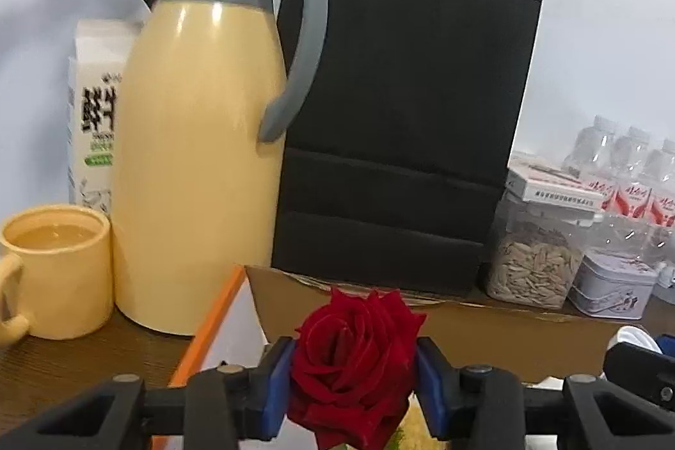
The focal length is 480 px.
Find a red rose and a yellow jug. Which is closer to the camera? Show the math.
Red rose: pixel (353, 364), depth ≈ 13.0 cm
Yellow jug: pixel (207, 110), depth ≈ 30.3 cm
Comparison: 13.0 < 30.3
Closer: red rose
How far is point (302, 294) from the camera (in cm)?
34.3
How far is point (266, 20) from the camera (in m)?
0.318
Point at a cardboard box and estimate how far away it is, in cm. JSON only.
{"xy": [261, 304], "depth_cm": 34.6}
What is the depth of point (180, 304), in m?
0.344
